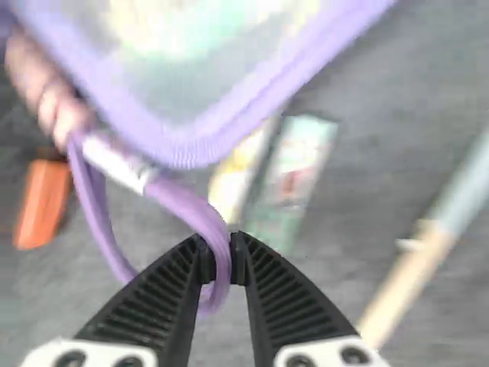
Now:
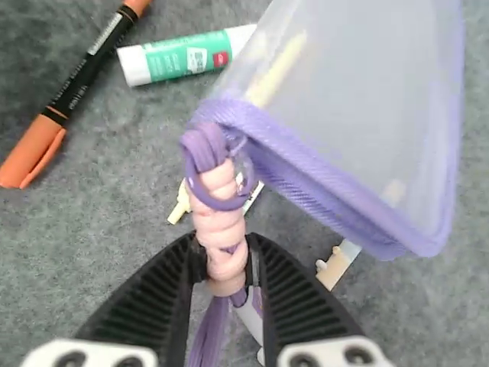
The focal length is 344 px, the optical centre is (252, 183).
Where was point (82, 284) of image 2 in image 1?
hidden
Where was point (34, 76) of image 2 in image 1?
[13, 117]
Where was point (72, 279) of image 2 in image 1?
hidden
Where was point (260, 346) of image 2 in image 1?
hidden
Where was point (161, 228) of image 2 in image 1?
hidden
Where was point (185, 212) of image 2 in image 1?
hidden
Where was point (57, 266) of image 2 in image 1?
hidden
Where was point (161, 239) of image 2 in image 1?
hidden
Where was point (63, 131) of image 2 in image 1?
[64, 172]
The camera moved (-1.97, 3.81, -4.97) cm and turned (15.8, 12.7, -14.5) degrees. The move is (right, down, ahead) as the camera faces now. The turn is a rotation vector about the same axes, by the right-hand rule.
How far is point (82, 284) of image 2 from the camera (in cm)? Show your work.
Match in image 1: hidden, so can't triangulate
Depth ≈ 18.8 cm
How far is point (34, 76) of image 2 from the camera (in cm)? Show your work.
Match in image 1: (13, 117)
Lens distortion: small
Corrected for the turn = (13, 117) rotated by (-15.8, -12.7, 14.5) degrees = (-90, 131)
Disparity in x = -90 - 34 = -124 px
Pixels from centre = -90 - 252 = -342 px
Depth = (focal length * move right - pixels from centre * move ahead) / disparity = (344 * (-1.97) - (-342) * (-4.97)) / (-124) = (-677.68 - 1699.74) / (-124) = -2377.42 / (-124) = 19.2 cm
